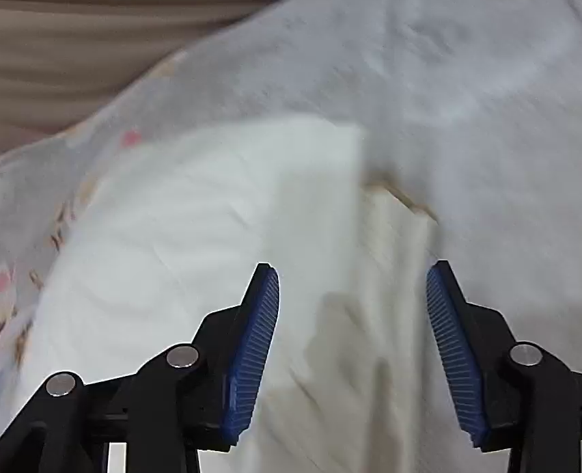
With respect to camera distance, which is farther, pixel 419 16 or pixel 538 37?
pixel 419 16

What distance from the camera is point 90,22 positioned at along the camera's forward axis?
18.47 inches

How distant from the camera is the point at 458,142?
270 mm

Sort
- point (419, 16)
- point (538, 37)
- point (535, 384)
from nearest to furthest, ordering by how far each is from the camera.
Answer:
point (535, 384), point (538, 37), point (419, 16)

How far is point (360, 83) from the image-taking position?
341mm

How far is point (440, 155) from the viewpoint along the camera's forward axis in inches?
10.75

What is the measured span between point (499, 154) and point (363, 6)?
23.8 centimetres

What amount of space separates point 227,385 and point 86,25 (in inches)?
22.33

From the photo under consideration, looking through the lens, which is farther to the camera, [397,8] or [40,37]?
[40,37]

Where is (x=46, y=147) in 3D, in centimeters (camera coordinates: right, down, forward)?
(-42.9, -13.4, 63.5)

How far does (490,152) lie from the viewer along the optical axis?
255 millimetres

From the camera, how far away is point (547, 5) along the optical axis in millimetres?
269

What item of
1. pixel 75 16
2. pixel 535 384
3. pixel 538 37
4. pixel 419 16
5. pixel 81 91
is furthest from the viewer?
pixel 81 91

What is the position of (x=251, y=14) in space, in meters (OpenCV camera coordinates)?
(-0.060, -0.291, 0.508)

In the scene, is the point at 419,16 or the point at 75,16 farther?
the point at 75,16

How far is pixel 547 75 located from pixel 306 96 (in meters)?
0.212

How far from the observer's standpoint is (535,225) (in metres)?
0.218

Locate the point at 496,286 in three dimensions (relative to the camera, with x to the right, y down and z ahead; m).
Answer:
(0.112, 0.031, 0.214)

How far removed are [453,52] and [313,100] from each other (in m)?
0.131

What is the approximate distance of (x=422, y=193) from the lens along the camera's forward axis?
0.874 feet

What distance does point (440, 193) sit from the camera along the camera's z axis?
0.260 metres

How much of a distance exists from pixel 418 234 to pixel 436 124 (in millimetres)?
95

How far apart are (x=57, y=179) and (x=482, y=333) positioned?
67.0 cm
